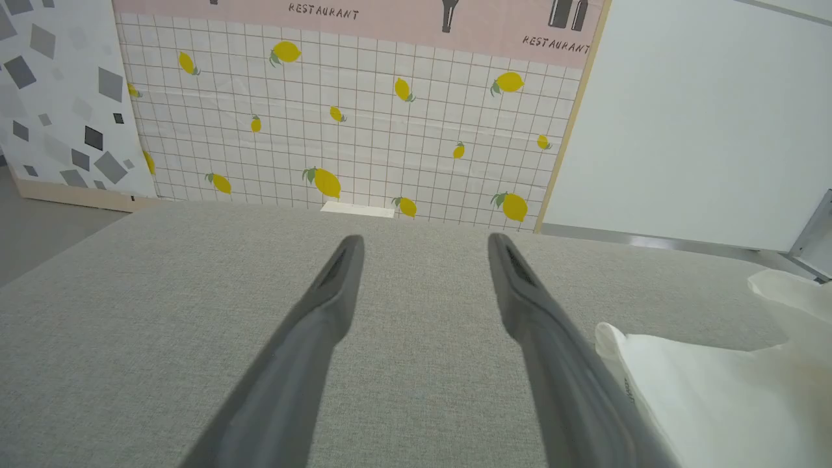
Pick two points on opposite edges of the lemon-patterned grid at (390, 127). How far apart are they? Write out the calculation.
True size ≈ 125.3 cm
Endpoints: (133, 104), (559, 143)
Apparent size = √((559 - 133)² + (143 - 104)²) = 428 px
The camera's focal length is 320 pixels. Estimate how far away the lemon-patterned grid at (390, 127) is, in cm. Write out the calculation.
Distance from the camera = focal length · true size / apparent size = 320 · 125.3 / 428 = 93.7 cm
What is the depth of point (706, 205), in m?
1.17
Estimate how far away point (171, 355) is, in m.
0.25
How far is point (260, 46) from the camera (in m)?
0.83
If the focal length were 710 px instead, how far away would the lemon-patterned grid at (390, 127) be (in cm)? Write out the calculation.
Distance from the camera = focal length · true size / apparent size = 710 · 125.3 / 428 = 207.9 cm
